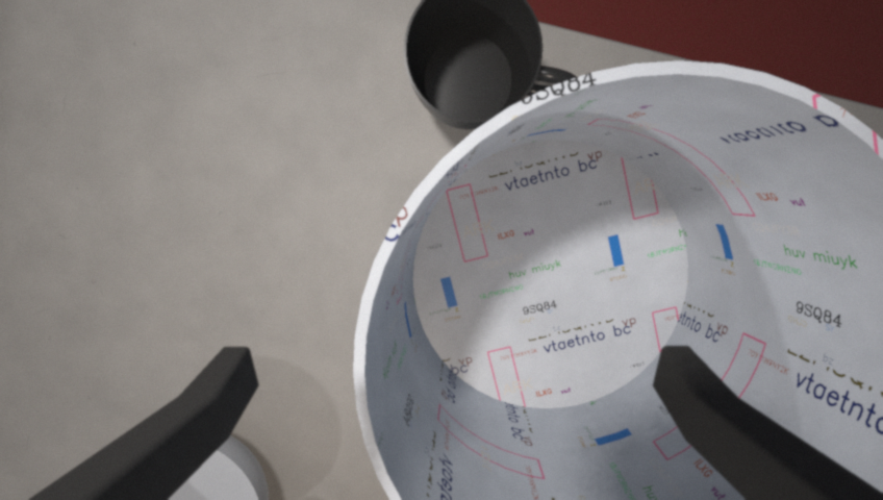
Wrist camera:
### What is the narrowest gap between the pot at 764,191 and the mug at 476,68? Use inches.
0.4 inches

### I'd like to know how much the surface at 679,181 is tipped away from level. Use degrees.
88 deg

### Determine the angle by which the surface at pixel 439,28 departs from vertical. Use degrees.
8 deg

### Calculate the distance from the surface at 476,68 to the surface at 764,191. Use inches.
8.7 inches

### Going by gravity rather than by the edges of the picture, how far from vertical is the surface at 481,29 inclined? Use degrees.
12 deg

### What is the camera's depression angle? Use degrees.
82 deg

